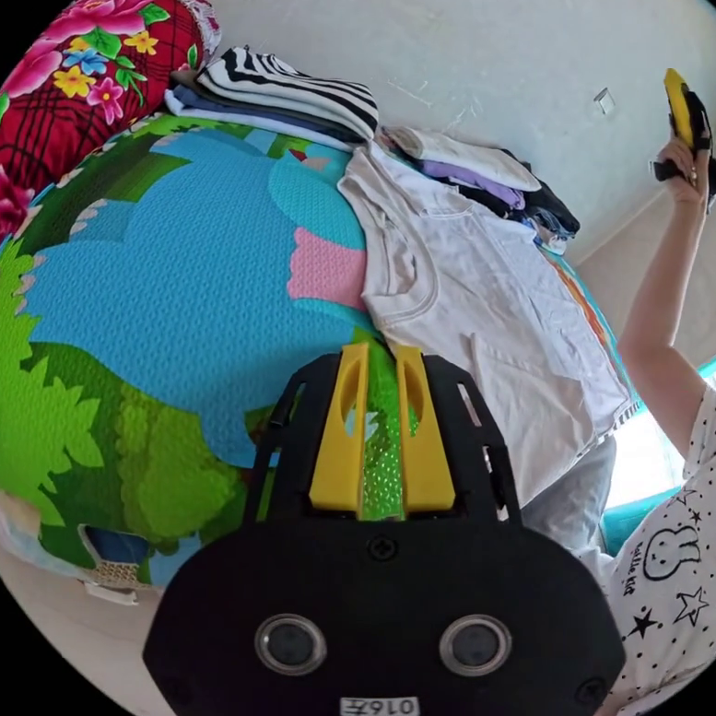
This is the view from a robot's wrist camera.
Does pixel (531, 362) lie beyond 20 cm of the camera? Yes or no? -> Yes.
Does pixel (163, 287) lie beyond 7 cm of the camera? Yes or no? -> Yes.
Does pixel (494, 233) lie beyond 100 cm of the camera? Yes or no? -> No.
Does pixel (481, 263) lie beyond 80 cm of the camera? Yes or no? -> No.
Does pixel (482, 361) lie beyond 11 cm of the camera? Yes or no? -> Yes.
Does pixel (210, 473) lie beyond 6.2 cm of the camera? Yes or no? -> Yes.
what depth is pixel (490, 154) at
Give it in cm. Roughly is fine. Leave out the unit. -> 66
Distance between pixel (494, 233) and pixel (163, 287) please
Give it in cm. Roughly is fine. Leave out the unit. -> 63
